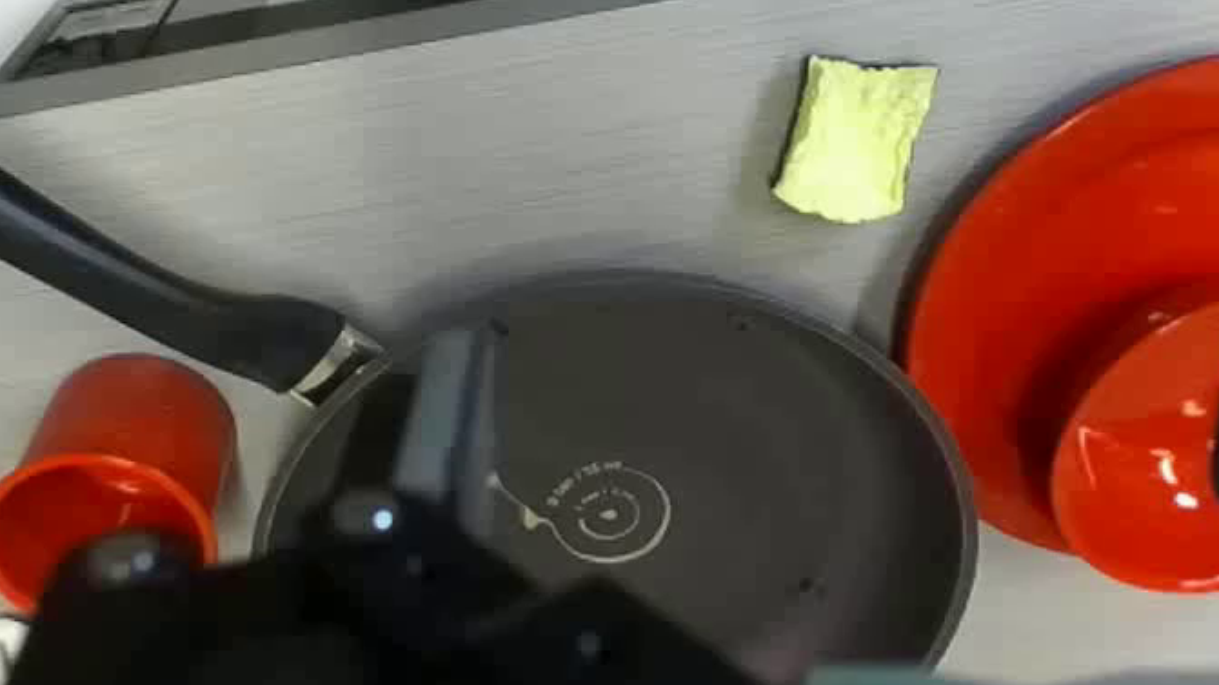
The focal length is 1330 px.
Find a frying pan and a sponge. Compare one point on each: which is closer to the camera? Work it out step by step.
Frying pan: at (729, 471), depth ≈ 61.9 cm
Sponge: at (865, 104), depth ≈ 52.2 cm
Compare the depths: 52.2 < 61.9
Answer: sponge
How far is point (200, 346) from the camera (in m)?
0.478
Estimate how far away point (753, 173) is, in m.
0.546
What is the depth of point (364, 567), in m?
0.110
